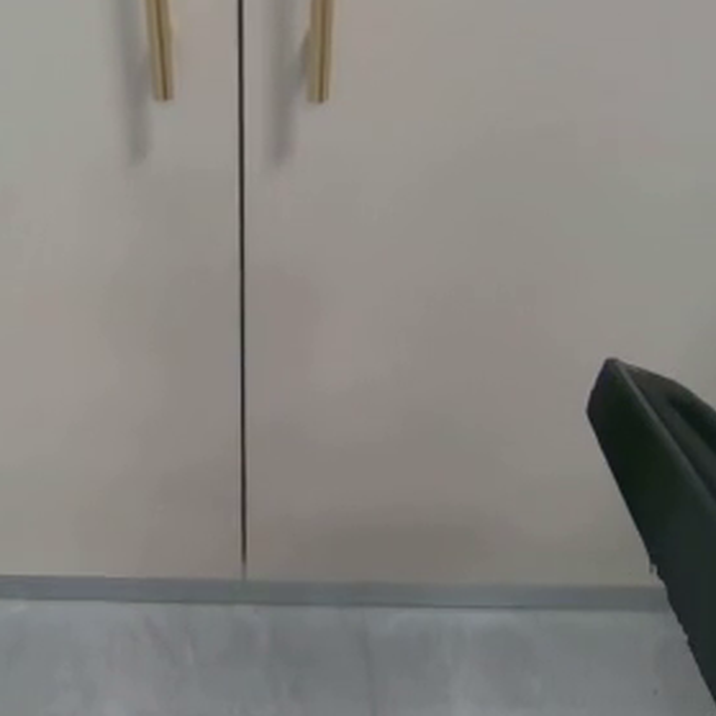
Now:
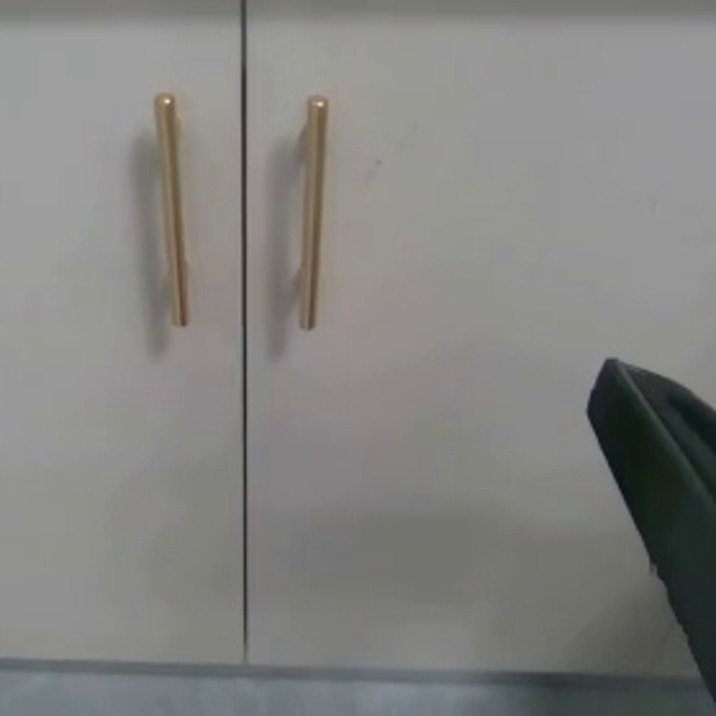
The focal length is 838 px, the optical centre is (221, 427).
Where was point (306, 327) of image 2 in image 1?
[316, 102]
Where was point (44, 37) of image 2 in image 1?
out of view
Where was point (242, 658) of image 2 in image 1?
[240, 573]
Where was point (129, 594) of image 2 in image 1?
[111, 488]
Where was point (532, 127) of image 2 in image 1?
out of view
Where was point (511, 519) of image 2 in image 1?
[552, 387]
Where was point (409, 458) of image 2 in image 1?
[434, 302]
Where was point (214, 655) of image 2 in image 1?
[208, 570]
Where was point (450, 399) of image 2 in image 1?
[485, 219]
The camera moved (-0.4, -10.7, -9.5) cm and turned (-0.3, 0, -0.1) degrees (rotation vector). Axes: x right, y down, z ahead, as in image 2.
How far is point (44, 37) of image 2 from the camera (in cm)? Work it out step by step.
Same point in image 1: out of view, so can't triangulate
Depth by eye ≈ 42.3 cm
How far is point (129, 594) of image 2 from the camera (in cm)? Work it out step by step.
Same point in image 1: (111, 488)
Lens distortion: small
Without the rotation = (111, 488) rotated by (0.3, 0, 0.1) degrees = (111, 483)
Parallax in y = 483 - 594 = -111 px
Pixels from centre = 483 - 427 = 56 px
Depth = (focal length · move down - pixels from centre · move ahead) / parallax = (838 · (-10.7) - 56 · (-9.5)) / (-111) = (-8966.6 - (-532)) / (-111) = -8434.6 / (-111) = 76.0 cm
